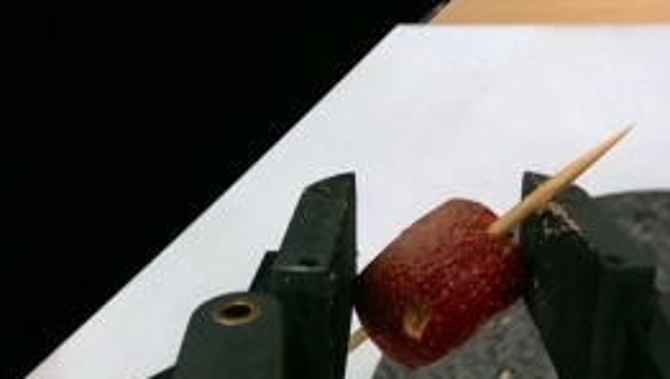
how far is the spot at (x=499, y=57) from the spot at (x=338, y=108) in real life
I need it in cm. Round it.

I'd say 16 cm.

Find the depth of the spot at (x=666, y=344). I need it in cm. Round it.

It's roughly 6 cm from the lens.

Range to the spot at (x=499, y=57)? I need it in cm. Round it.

About 42 cm.

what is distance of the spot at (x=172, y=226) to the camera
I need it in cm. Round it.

About 106 cm.

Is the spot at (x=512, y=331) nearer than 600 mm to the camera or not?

Yes

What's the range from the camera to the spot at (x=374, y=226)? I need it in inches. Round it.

14 in or so.

